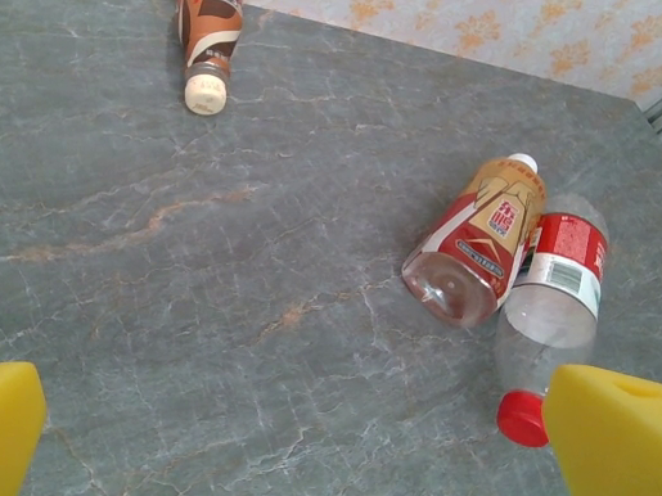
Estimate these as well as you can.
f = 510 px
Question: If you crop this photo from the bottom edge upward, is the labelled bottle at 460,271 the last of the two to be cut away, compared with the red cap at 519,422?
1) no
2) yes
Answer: 2

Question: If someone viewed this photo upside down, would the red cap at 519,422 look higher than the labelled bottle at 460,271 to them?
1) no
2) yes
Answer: 2

